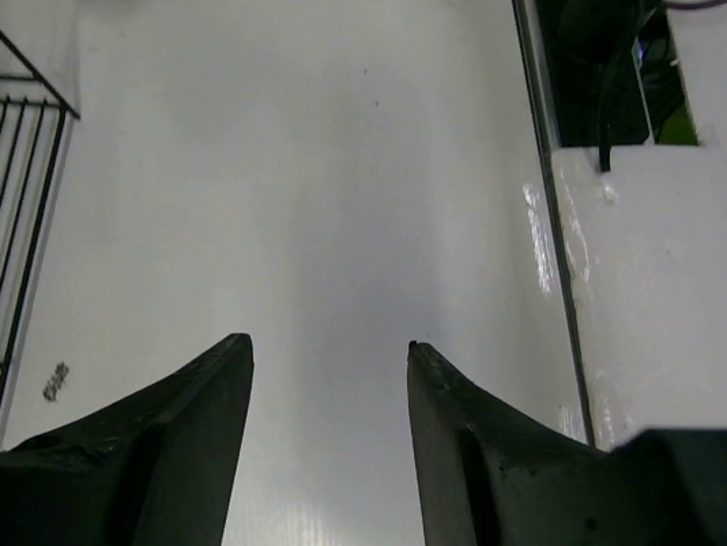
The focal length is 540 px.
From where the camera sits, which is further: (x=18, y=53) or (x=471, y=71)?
(x=471, y=71)

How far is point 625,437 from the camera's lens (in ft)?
1.250

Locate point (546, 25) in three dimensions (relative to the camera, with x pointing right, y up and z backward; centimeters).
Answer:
(15.5, 21.0, -46.2)

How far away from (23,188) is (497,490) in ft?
1.542

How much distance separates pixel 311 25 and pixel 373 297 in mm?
250

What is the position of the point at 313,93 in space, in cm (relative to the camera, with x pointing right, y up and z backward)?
(-4.2, 15.1, -45.5)

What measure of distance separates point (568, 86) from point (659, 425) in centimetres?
27.5

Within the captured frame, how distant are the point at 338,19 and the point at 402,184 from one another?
166 mm

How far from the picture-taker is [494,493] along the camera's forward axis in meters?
0.062

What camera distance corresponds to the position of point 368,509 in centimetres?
36.7

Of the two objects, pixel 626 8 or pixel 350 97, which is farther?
pixel 350 97

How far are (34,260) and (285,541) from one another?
0.937 feet

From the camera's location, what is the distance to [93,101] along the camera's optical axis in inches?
17.61

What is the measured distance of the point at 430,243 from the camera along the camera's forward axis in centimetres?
42.2

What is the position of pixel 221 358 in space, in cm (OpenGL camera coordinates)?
(-3.3, -2.0, -12.3)

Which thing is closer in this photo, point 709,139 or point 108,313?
point 108,313

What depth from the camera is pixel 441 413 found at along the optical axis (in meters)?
0.095

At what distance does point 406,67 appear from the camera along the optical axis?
46.4cm

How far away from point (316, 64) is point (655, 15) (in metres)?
0.304

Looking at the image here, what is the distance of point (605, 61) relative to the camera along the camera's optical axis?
1.453 feet

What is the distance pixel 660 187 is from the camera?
434mm
